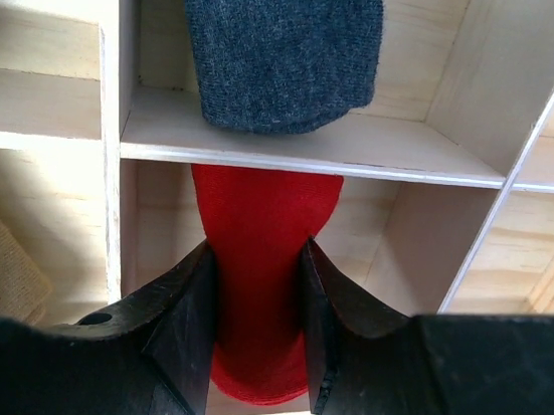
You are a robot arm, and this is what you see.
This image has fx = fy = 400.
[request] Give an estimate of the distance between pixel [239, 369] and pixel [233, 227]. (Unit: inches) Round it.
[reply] Approximately 2in.
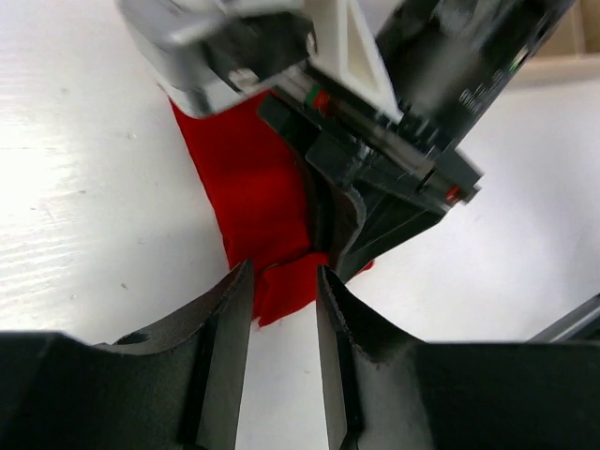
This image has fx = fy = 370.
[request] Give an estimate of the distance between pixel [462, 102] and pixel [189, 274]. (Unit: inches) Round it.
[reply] Approximately 6in.
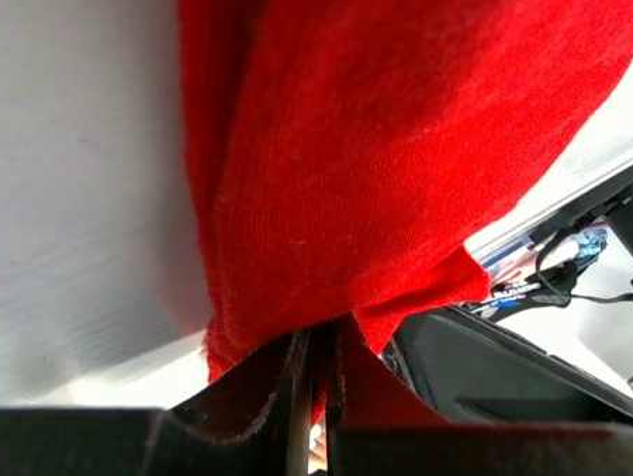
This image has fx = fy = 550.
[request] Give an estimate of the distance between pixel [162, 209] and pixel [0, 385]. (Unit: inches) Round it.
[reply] Approximately 2in.
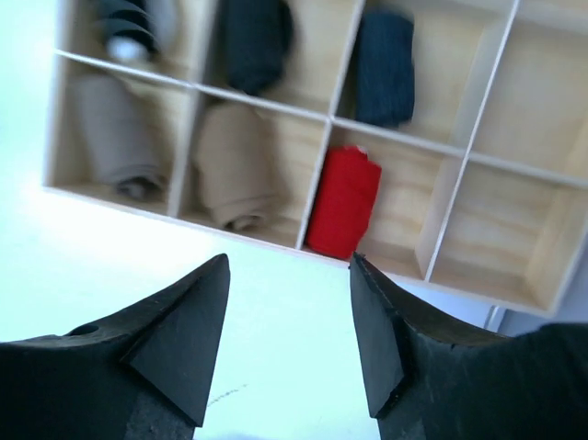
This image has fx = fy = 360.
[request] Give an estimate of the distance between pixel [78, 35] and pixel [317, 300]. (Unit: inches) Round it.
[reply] Approximately 12in.
